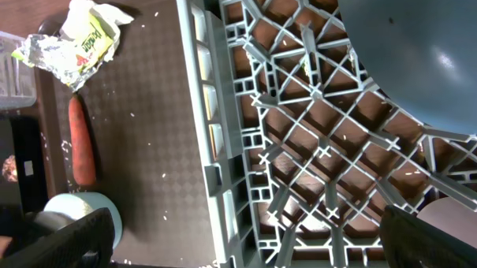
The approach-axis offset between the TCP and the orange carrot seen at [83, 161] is 25.4 cm.
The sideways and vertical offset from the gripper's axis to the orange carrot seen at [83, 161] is 25.0 cm to the left and 12.1 cm down.
